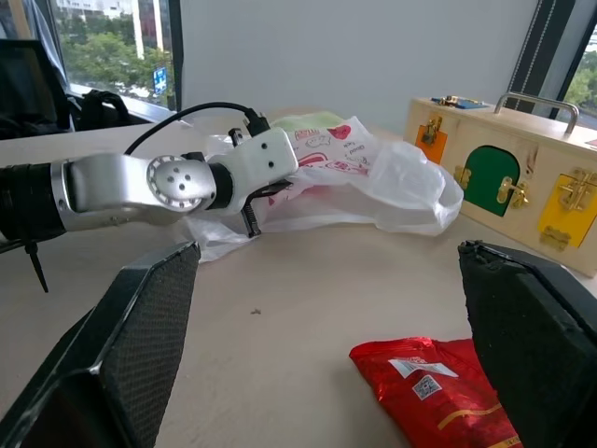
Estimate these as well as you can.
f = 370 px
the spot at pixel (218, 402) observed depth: 22.0 cm
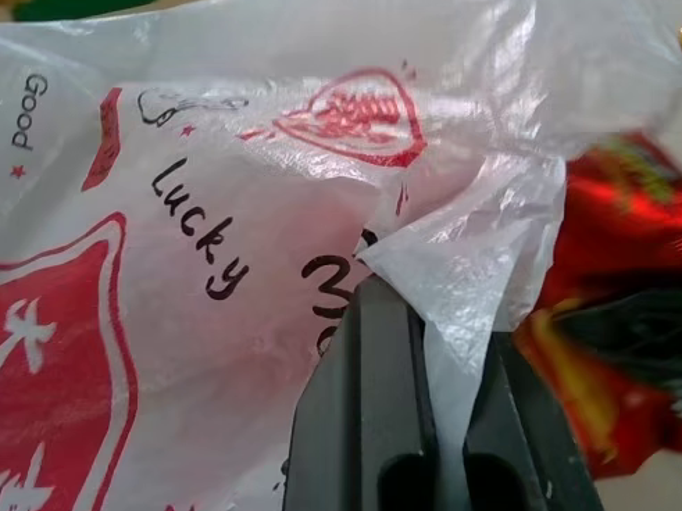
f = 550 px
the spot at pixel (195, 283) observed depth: 12.1 cm
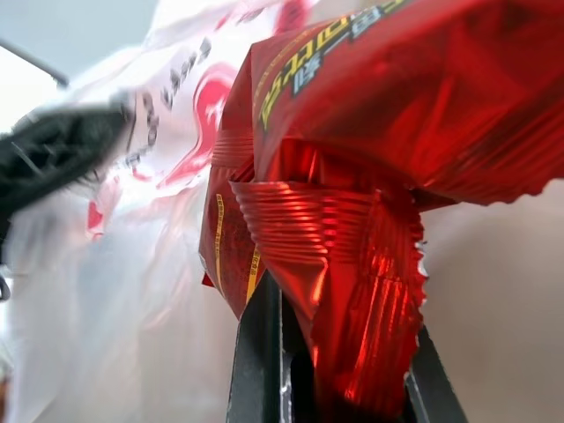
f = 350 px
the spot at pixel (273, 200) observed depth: 6.1 cm
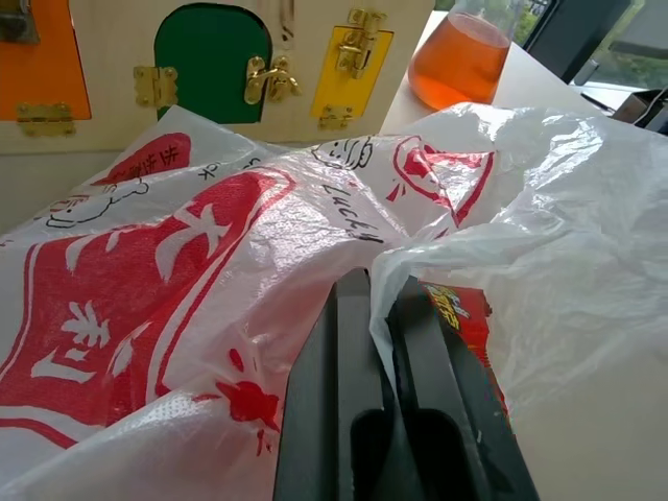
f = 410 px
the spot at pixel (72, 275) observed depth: 13.3 cm
